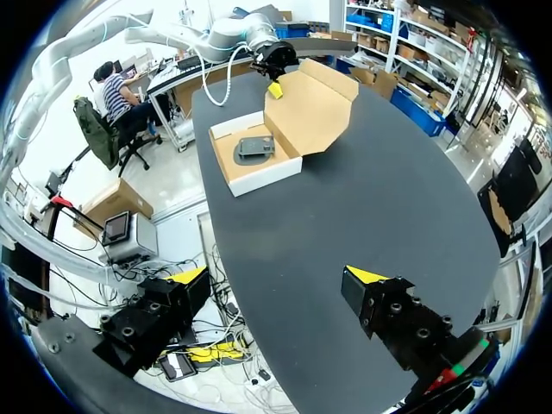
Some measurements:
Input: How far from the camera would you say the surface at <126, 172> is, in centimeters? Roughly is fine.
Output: The depth is 149 centimeters.
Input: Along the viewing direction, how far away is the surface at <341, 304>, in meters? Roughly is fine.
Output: Approximately 0.23 meters.
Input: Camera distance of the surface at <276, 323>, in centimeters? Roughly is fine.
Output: It's 22 centimeters away.
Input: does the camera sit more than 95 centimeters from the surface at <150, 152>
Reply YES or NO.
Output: YES
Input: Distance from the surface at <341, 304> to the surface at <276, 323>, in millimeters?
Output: Close to 100 millimeters.
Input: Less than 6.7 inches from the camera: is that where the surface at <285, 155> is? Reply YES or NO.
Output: NO
